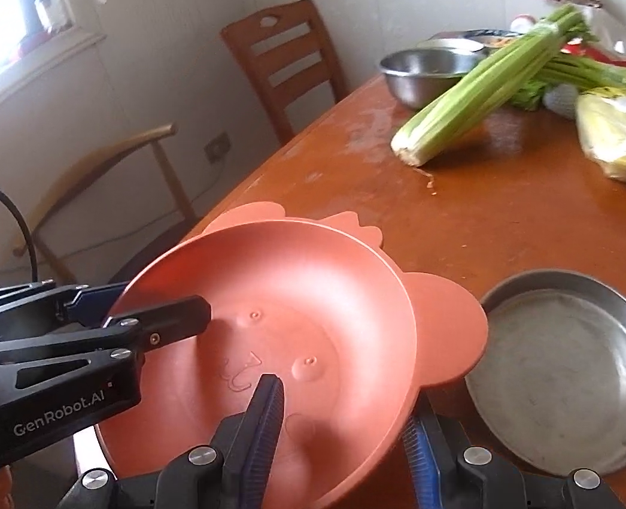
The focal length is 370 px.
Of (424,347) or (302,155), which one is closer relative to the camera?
(424,347)

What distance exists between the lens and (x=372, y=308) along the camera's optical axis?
13.9 cm

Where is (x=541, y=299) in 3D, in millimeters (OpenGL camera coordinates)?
(152, -27, -212)

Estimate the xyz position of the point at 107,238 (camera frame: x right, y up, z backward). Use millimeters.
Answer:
(-554, 54, -886)

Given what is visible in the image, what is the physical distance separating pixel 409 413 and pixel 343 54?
4.260ft

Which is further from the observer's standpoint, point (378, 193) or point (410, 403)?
point (378, 193)

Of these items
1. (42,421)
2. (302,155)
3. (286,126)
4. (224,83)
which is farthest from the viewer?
(224,83)

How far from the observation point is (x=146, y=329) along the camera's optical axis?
136 millimetres

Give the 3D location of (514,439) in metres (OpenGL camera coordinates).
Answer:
(0.107, -0.097, -0.157)

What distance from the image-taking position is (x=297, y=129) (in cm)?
136.2

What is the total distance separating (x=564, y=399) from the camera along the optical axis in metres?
0.164

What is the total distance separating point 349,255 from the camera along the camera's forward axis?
0.501 feet

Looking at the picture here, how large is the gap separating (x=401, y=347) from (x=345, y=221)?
0.066 metres

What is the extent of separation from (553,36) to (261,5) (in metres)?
1.139

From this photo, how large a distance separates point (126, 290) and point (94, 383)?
9.1 centimetres

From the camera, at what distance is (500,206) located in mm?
294

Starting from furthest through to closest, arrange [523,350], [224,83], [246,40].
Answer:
1. [224,83]
2. [246,40]
3. [523,350]

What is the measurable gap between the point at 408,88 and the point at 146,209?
811 millimetres

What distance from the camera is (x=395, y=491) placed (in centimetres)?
15.8

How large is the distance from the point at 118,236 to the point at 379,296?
96.2 centimetres

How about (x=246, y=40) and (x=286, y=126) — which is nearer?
(x=246, y=40)

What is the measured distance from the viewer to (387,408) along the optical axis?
10.9 cm

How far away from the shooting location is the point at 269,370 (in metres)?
0.145
